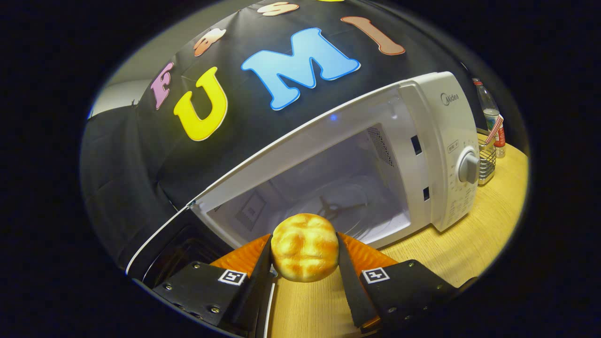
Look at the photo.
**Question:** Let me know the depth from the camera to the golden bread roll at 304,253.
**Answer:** I'd say 102 millimeters.

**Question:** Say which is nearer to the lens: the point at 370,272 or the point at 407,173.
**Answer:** The point at 370,272 is closer.

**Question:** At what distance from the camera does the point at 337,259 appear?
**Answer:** 105 millimeters or so.

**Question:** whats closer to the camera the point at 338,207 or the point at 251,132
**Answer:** It looks like the point at 338,207 is nearer.

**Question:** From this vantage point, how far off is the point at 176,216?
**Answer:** It's 136 millimeters away.

